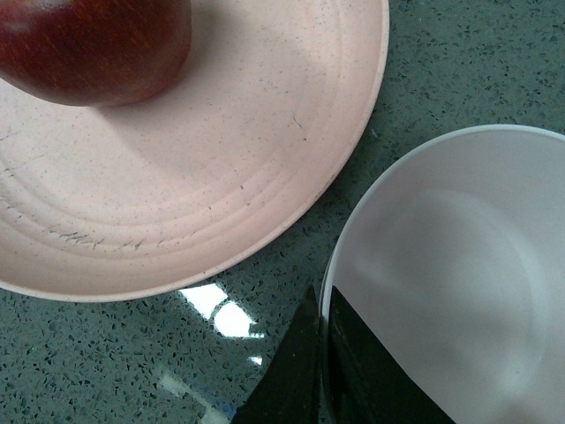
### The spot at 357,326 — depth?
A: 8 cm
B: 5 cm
A

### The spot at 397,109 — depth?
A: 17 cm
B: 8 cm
A

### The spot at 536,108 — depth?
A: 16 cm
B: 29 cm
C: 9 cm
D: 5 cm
A

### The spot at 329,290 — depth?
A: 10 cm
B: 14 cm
A

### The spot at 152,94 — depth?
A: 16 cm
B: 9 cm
A

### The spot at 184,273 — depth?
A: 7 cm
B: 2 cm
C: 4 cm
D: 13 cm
D

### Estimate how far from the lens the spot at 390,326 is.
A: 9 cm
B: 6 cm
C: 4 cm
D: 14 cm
D

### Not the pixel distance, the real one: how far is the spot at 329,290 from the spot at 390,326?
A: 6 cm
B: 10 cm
A

